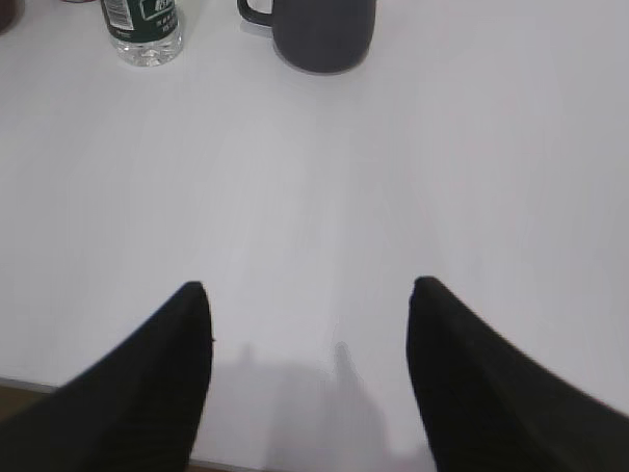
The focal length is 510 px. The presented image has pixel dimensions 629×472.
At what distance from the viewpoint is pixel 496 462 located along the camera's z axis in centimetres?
7.3

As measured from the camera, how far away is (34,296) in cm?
30.9

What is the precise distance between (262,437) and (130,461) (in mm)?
212

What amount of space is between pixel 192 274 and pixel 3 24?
1.015ft

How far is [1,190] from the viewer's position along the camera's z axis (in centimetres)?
35.2

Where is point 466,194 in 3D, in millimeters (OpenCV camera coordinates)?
(109, -30, 367)

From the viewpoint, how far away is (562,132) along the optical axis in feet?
1.329

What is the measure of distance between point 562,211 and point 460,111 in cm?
11.4

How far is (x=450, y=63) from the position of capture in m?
0.448

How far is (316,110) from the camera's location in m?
0.409

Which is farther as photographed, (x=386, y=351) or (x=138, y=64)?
(x=138, y=64)

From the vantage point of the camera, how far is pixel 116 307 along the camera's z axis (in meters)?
0.308

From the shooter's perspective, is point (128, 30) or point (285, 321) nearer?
point (285, 321)

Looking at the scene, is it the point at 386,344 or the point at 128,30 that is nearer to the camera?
the point at 386,344

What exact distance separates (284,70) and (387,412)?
11.46 inches

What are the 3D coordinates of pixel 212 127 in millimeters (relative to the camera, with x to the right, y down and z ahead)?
(-79, -85, 394)

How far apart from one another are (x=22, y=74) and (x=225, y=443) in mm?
344

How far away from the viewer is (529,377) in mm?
79

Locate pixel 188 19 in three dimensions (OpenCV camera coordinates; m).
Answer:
(-0.118, -0.203, 0.473)

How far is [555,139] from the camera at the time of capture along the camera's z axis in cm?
40.0

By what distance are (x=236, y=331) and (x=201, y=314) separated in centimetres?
19.7
